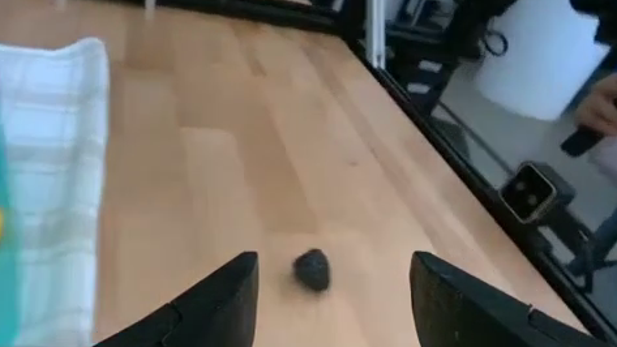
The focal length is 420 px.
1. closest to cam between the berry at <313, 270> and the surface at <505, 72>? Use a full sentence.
Checking the berry at <313, 270> against the surface at <505, 72>, the one with less depth is the berry at <313, 270>.
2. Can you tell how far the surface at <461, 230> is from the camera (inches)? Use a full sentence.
The depth of the surface at <461, 230> is 14.7 in.
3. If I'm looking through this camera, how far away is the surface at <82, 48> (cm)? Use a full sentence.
The estimated depth of the surface at <82, 48> from the camera is 38.8 cm.
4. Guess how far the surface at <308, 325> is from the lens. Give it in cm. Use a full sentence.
In camera coordinates, the surface at <308, 325> has a depth of 24.6 cm.
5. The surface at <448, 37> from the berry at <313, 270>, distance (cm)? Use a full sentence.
The real-world distance between the surface at <448, 37> and the berry at <313, 270> is approximately 66.8 cm.
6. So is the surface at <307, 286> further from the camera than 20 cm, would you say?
yes
